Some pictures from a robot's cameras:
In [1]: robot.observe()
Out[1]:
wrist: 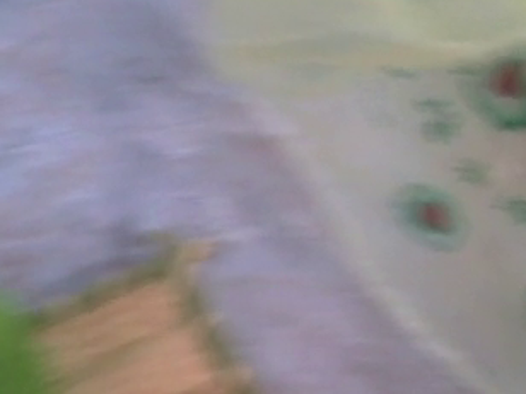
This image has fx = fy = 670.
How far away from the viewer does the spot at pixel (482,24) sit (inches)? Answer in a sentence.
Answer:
The spot at pixel (482,24) has a depth from the camera of 17.1 inches.
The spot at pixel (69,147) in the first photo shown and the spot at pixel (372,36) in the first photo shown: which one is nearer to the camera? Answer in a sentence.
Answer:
Comparing how far the spot at pixel (69,147) in the first photo shown and the spot at pixel (372,36) in the first photo shown are from the camera, the nearer is the spot at pixel (69,147) in the first photo shown.
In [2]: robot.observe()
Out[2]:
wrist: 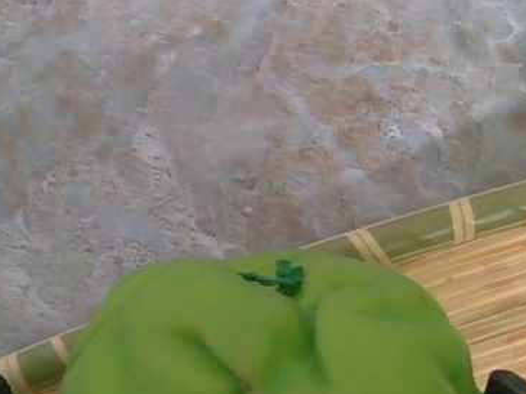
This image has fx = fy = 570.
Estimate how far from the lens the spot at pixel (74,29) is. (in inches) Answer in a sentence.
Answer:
Along the camera's viewing axis, the spot at pixel (74,29) is 5.3 inches out.
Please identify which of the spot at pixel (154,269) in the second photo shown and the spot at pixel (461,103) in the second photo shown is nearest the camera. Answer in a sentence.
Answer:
Checking the spot at pixel (154,269) in the second photo shown against the spot at pixel (461,103) in the second photo shown, the one with less depth is the spot at pixel (154,269) in the second photo shown.
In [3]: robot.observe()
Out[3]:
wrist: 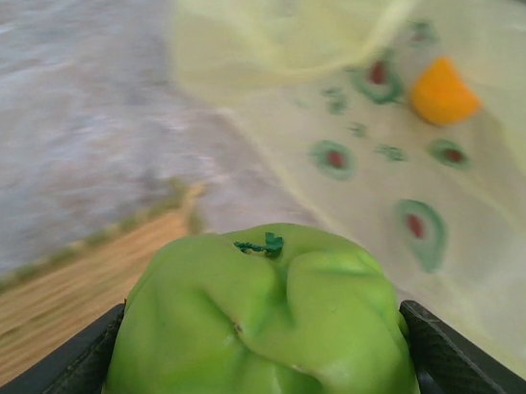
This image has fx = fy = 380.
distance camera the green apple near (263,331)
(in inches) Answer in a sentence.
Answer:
The picture puts the green apple near (263,331) at a depth of 2.8 inches.
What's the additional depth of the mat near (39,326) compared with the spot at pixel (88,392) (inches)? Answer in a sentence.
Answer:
Depth-wise, the mat near (39,326) exceeds the spot at pixel (88,392) by 4.6 inches.
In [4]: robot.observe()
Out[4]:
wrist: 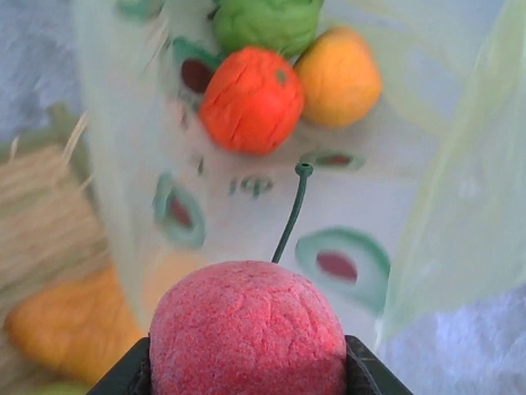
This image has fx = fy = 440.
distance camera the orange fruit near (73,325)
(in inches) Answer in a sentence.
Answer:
The distance between the lens and the orange fruit near (73,325) is 6.3 inches.
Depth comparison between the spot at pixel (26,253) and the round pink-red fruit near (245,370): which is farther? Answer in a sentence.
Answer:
Out of the spot at pixel (26,253) and the round pink-red fruit near (245,370), the one further from the camera is the spot at pixel (26,253).
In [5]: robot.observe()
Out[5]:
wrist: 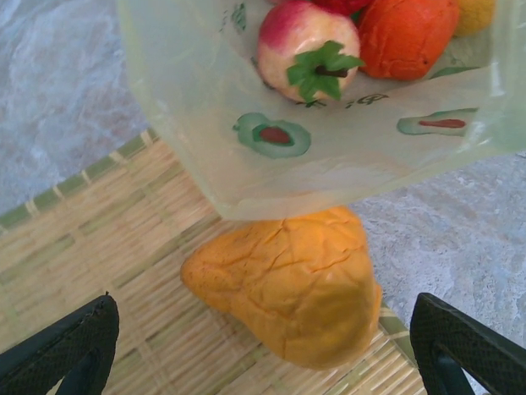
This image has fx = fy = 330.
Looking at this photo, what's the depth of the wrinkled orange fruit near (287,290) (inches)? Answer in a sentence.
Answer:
Seen from the camera, the wrinkled orange fruit near (287,290) lies at a depth of 4.3 inches.
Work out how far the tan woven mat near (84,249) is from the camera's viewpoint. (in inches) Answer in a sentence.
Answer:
The estimated depth of the tan woven mat near (84,249) from the camera is 6.7 inches.
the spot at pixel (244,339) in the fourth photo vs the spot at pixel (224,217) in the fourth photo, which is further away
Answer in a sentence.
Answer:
Between the spot at pixel (244,339) in the fourth photo and the spot at pixel (224,217) in the fourth photo, the more distant from the lens is the spot at pixel (224,217) in the fourth photo.
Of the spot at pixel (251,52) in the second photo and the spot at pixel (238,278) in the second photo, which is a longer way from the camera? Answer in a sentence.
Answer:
Checking the spot at pixel (251,52) in the second photo against the spot at pixel (238,278) in the second photo, the farther from the camera turns out to be the spot at pixel (251,52) in the second photo.
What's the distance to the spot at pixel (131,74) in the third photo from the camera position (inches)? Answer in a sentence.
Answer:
The spot at pixel (131,74) in the third photo is at a depth of 11.3 inches.
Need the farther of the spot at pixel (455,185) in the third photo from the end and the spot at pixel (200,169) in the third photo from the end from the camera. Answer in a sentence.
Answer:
For the spot at pixel (455,185) in the third photo from the end versus the spot at pixel (200,169) in the third photo from the end, the deeper object is the spot at pixel (455,185) in the third photo from the end.
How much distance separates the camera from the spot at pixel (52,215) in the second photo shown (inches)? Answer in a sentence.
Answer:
The spot at pixel (52,215) in the second photo shown sits 5.2 inches from the camera.
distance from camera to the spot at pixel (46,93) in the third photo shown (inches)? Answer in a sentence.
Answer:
The distance between the lens and the spot at pixel (46,93) in the third photo shown is 10.2 inches.
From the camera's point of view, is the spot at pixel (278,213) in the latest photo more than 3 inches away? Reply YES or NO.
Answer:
YES
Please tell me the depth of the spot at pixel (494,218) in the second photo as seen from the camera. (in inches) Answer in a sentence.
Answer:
The spot at pixel (494,218) in the second photo appears at a camera distance of 4.6 inches.
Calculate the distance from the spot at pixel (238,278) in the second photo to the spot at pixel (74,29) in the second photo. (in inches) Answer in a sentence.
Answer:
From the spot at pixel (238,278) in the second photo to the spot at pixel (74,29) in the second photo it is 3.6 inches.
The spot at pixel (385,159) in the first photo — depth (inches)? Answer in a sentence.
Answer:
The camera's distance to the spot at pixel (385,159) in the first photo comes out to 13.7 inches.
